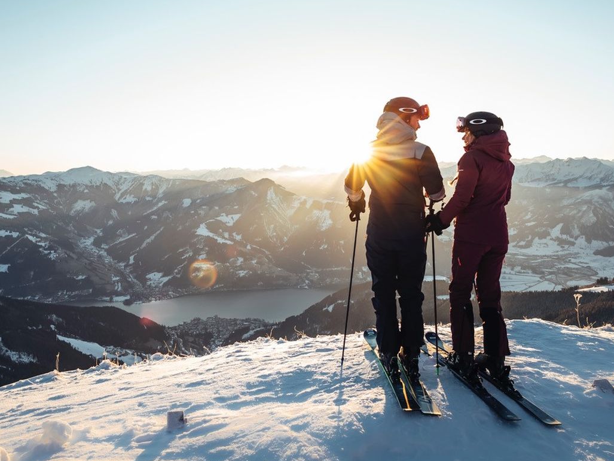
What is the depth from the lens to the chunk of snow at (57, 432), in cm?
371.9
